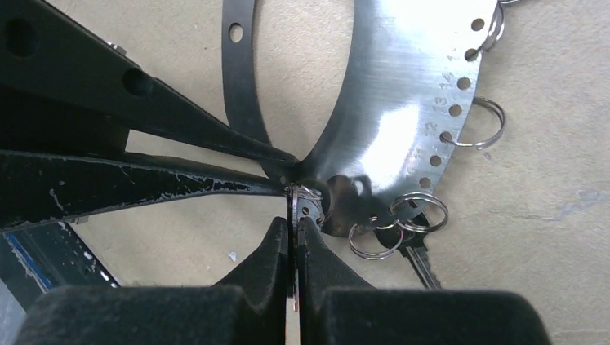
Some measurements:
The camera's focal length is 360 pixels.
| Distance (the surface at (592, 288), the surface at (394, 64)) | 11.2cm |
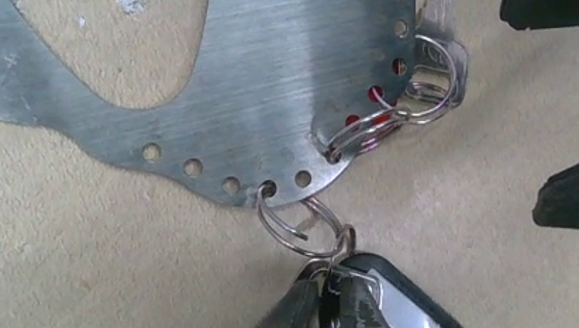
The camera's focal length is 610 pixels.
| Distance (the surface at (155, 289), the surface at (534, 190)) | 11.4cm |
